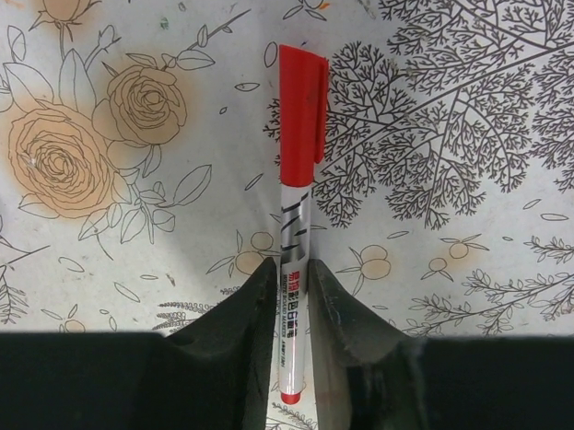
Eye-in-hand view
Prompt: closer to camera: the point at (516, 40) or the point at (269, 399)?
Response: Looks like the point at (516, 40).

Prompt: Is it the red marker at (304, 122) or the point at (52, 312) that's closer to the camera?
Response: The nearer one is the red marker at (304, 122).

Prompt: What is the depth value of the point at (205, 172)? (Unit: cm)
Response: Roughly 14.0 centimetres from the viewpoint.

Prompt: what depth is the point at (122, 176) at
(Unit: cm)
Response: I'd say 14.4 centimetres.

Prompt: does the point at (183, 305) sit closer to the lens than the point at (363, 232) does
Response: no

